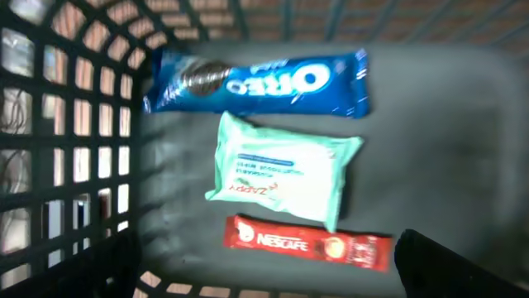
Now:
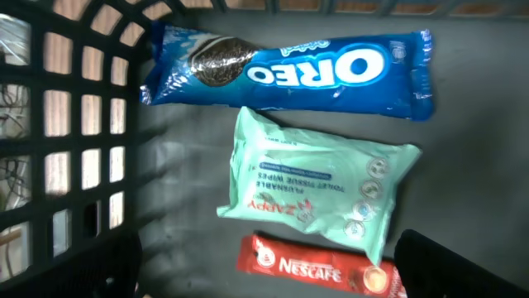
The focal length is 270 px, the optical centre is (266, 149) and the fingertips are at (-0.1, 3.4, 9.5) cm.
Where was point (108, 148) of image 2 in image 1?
[117, 146]
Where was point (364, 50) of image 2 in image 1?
[312, 66]
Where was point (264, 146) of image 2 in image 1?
[242, 141]
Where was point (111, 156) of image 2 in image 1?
[119, 153]
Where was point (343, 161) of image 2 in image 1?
[303, 151]
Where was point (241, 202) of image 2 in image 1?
[224, 186]
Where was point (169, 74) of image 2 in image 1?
[165, 89]
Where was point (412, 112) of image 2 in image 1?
[352, 112]
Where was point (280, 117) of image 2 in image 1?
[253, 119]
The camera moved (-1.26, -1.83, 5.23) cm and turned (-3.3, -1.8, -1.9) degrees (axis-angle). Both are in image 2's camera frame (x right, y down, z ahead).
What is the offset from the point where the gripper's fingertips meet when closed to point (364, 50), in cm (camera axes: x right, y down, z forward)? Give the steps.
Match in image 1: (312, 66)
Lens distortion: small
Without the rotation = (312, 66) rotated by (3.3, 1.8, 1.9) degrees = (325, 50)
Parallax in x = 325 − 364 = -39 px
Pixels from centre = 325 − 266 = 59 px
Depth = (focal length × move right − pixels from centre × move ahead) ÷ parallax = (270 × (-1.26) − 59 × 5.23) ÷ (-39) = (-340.2 − 308.57) ÷ (-39) = -648.77 ÷ (-39) = 16.6 cm
Right of the camera = (x − centre x) × depth ÷ focal length = (364 − 266) × 16.6 ÷ 270 = 6.0 cm
Down from the camera = (y − centre y) × depth ÷ focal length = (50 − 149) × 16.6 ÷ 270 = -6.1 cm
Offset = (right, down, depth) − fingertips = (6.0, -6.1, 16.6) − (-0.1, 3.4, 9.5) = (6.1, -9.5, 7.1) cm
Would the fingertips close on that exact spot? no
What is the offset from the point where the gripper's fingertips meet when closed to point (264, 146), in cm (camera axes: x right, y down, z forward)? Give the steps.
Match in image 1: (242, 141)
Lens distortion: small
Without the rotation = (242, 141) rotated by (3.3, 1.8, 1.9) degrees = (251, 125)
Parallax in y = 125 − 146 = -21 px
Pixels from centre = 125 − 149 = -24 px
Depth = (focal length × move down − pixels from centre × move ahead) ÷ parallax = (270 × (-1.83) − (-24) × 5.23) ÷ (-21) = (-494.1 − (-125.52)) ÷ (-21) = -368.58 ÷ (-21) = 17.6 cm
Right of the camera = (x − centre x) × depth ÷ focal length = (264 − 266) × 17.6 ÷ 270 = -0.1 cm
Down from the camera = (y − centre y) × depth ÷ focal length = (146 − 149) × 17.6 ÷ 270 = -0.2 cm
Offset = (right, down, depth) − fingertips = (-0.1, -0.2, 17.6) − (-0.1, 3.4, 9.5) = (0.0, -3.6, 8.1) cm
Would the fingertips close on that exact spot? no
